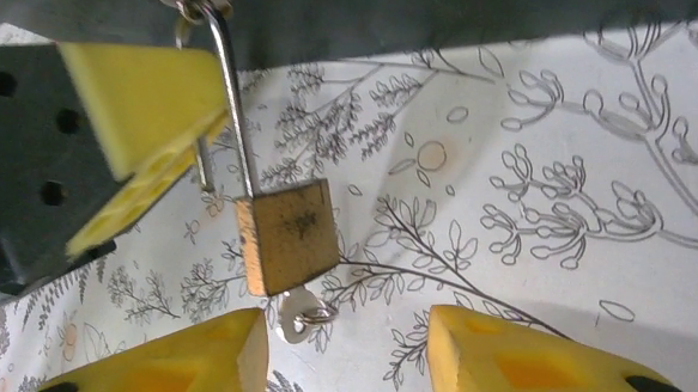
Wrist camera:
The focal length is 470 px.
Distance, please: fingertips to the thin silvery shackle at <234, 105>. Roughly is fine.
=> 66 mm.
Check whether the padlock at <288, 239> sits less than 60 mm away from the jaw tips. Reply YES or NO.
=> YES.
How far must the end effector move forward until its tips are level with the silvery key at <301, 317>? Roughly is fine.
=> 37 mm.
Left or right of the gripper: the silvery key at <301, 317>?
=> Left.
